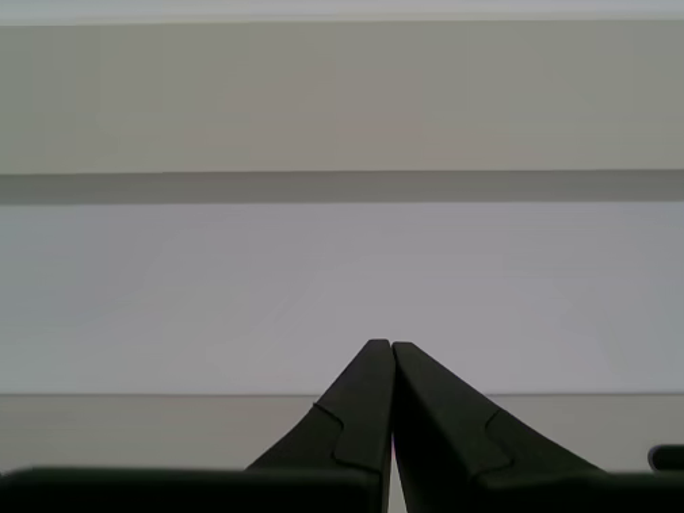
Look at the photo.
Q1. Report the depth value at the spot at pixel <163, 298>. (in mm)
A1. about 562 mm

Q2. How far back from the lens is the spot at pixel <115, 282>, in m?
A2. about 0.551 m

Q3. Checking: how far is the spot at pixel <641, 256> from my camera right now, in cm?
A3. about 54.0 cm

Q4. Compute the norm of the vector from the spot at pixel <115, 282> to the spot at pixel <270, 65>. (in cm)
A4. about 29.1 cm

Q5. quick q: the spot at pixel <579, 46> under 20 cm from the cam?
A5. no

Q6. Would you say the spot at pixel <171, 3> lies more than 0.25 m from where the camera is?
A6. yes

